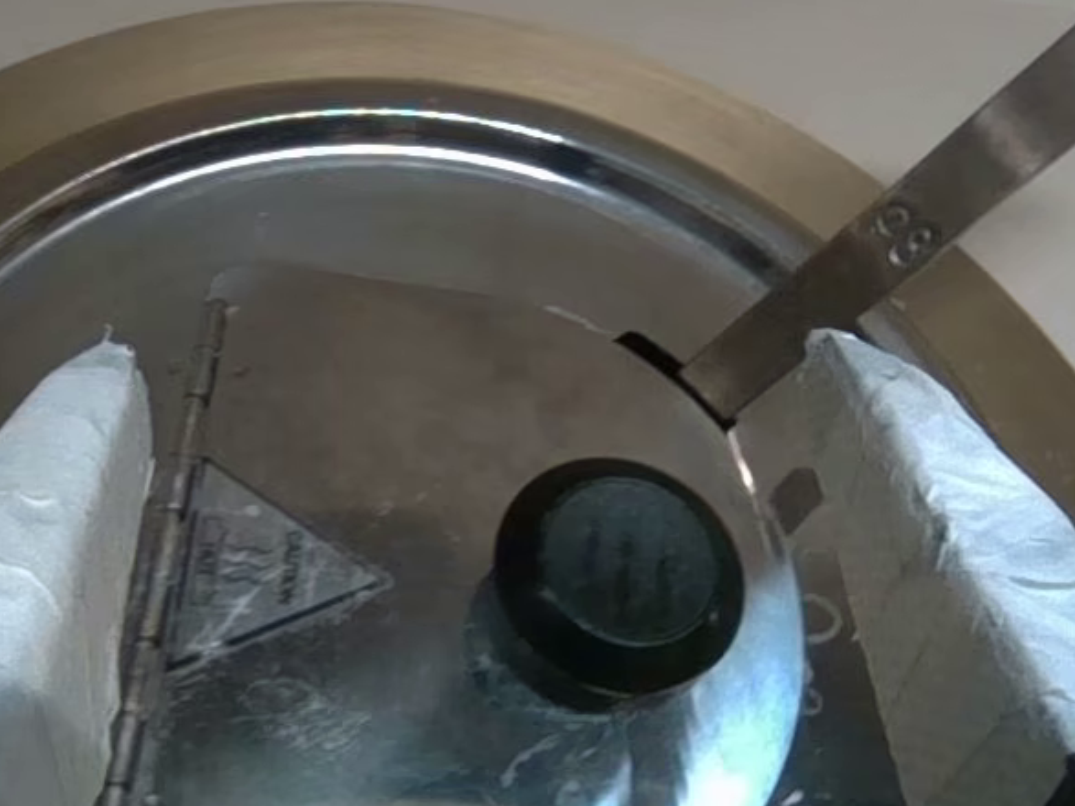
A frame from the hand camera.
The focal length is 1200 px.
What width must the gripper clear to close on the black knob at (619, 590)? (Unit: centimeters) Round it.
4 cm

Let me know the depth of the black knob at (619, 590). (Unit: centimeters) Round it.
20 cm

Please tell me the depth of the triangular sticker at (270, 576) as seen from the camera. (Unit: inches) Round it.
9 in

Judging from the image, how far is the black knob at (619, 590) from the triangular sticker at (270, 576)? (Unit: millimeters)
62 mm

